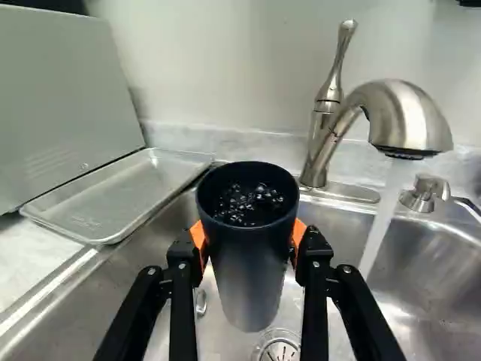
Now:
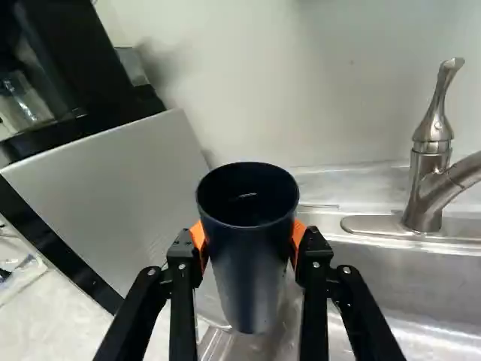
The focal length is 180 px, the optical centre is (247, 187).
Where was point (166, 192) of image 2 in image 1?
[67, 109]
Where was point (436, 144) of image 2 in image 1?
[329, 104]
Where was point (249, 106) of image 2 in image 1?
[189, 44]
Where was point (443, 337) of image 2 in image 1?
hidden
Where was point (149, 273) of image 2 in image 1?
on the gripper
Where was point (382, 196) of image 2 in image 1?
[294, 162]
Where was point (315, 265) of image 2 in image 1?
on the gripper
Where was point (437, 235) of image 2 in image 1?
[322, 189]
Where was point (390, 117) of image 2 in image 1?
[309, 88]
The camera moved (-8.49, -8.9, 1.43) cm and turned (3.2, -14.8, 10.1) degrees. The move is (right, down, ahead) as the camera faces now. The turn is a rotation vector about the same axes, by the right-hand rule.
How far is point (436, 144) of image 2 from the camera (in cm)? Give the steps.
Match in image 1: (329, 104)
Lens distortion: too large to triangulate
Depth ≈ 24.7 cm
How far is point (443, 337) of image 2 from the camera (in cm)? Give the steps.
Match in image 1: hidden, so can't triangulate
Depth ≈ 32.0 cm
